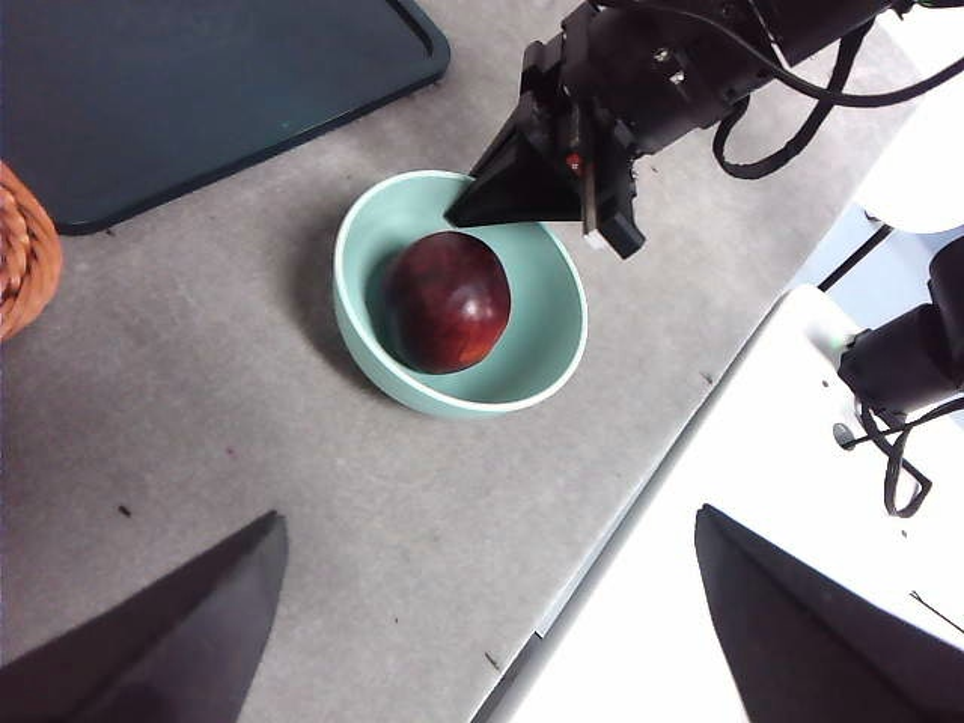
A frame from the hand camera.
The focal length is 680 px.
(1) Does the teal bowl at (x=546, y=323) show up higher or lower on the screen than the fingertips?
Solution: higher
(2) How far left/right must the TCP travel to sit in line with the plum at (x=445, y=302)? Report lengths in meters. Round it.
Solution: 0.02 meters to the left
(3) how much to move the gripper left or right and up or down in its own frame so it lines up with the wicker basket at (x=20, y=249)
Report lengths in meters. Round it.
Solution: 0.15 meters to the left, then 0.03 meters up
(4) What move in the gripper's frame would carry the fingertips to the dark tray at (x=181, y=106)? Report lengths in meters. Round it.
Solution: 0.15 meters to the left, then 0.07 meters up, then 0.25 meters forward
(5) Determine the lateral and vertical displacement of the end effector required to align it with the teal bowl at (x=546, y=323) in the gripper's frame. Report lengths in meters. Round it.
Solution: 0.03 meters to the right, then 0.03 meters down
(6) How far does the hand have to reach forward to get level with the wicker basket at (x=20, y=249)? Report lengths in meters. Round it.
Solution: 0.11 meters
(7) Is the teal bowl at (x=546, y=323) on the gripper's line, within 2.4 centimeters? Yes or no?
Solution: no
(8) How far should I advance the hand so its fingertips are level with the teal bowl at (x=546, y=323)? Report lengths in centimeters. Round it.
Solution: 22 centimeters
